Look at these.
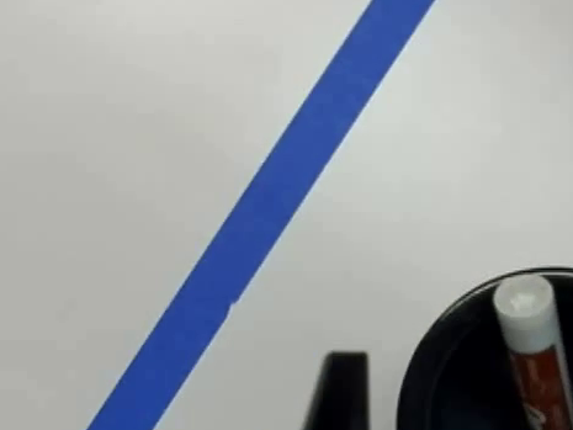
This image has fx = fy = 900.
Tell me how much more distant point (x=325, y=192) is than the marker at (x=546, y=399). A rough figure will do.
4 inches.
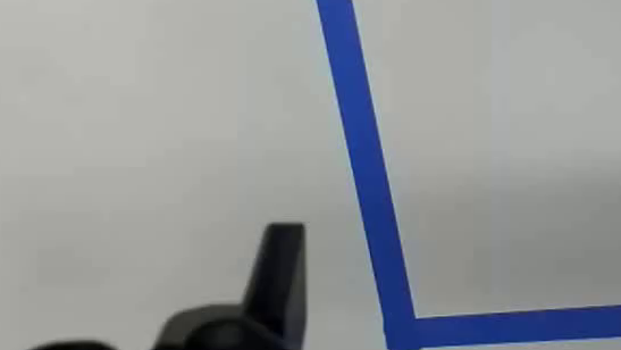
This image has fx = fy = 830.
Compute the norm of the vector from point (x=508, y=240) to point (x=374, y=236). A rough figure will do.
4 inches.
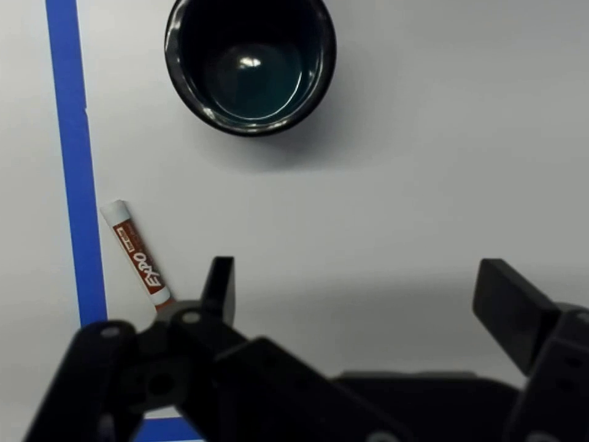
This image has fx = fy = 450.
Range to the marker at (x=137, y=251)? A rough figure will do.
14 inches.
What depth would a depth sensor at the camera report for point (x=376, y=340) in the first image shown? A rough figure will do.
15 inches.
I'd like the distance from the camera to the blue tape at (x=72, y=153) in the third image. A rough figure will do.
14 inches.
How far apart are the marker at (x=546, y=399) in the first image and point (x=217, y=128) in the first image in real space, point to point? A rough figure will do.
8 inches.
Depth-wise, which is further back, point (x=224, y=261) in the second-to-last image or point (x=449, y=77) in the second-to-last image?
Point (x=224, y=261) in the second-to-last image.
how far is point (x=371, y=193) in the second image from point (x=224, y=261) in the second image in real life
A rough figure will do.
5 inches.
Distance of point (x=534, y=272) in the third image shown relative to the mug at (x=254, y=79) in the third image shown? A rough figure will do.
12 inches.
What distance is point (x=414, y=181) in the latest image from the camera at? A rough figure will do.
15 inches.
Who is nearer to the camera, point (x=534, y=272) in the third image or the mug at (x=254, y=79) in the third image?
The mug at (x=254, y=79) in the third image.
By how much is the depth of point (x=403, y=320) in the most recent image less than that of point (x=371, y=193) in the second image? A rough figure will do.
6 inches.
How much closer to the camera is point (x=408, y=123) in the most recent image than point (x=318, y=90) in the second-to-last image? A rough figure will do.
7 inches.
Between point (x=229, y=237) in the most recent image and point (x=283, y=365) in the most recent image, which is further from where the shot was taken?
Point (x=229, y=237) in the most recent image.
